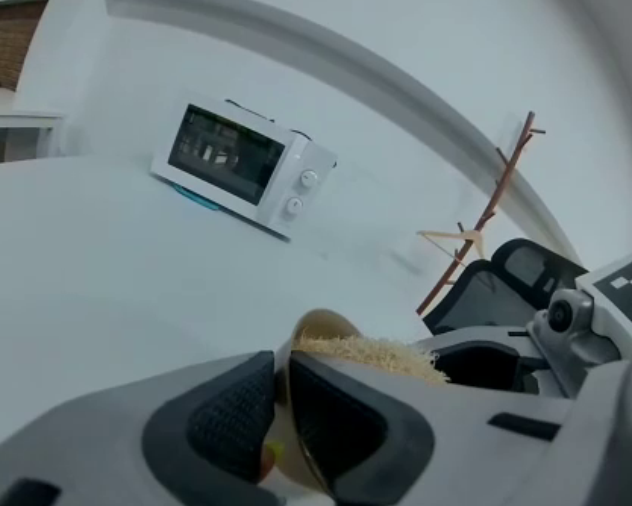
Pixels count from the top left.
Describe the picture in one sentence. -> A gripper holds a tan, cup-like object with pale shredded material over a white surface, with a white microwave, a wooden coat stand and a black mesh chair in view.
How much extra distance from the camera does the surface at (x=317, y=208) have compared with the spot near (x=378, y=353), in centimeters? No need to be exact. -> About 90 cm.
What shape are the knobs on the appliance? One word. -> Round
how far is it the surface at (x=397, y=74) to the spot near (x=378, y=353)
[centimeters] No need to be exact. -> About 104 cm.
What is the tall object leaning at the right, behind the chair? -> It is a brown wooden coat stand with a hanger on it.
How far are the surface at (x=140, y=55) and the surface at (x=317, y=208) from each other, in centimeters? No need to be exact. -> About 116 cm.
